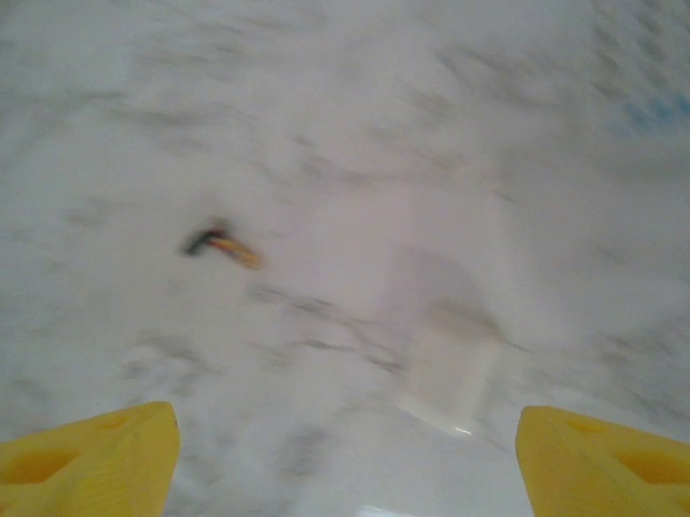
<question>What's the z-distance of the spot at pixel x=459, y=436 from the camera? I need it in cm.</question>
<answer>20.2 cm</answer>
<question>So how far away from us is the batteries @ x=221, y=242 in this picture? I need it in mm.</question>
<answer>293 mm</answer>
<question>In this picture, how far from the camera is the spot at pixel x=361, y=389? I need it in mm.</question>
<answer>232 mm</answer>
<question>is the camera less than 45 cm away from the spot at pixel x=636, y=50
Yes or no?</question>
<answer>Yes</answer>
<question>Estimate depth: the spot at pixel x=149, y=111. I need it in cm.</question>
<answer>36.9 cm</answer>
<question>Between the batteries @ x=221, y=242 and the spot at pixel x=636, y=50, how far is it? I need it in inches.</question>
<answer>9.9 in</answer>
